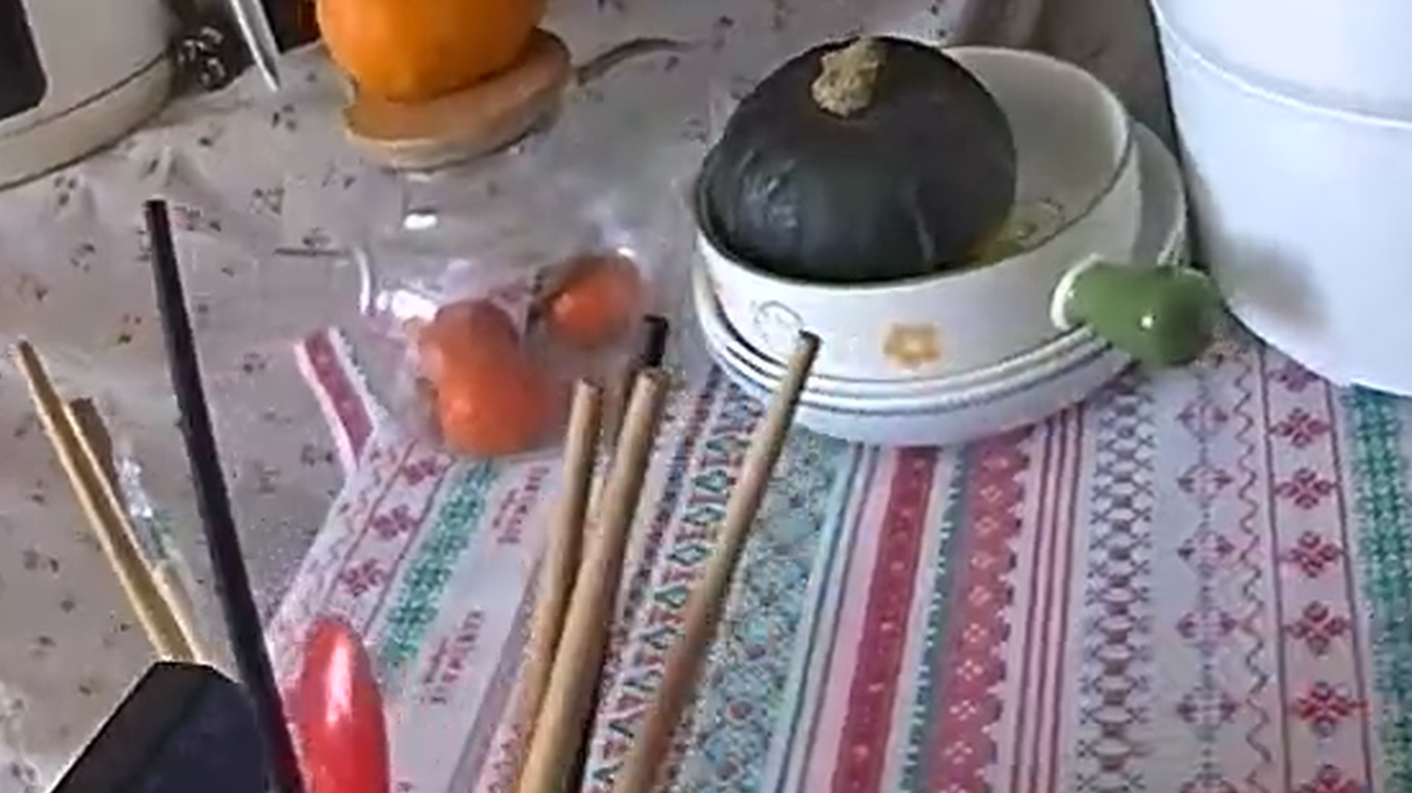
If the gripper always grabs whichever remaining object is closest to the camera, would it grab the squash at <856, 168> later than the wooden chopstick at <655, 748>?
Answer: yes
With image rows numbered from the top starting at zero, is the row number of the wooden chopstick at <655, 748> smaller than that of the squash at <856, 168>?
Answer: no
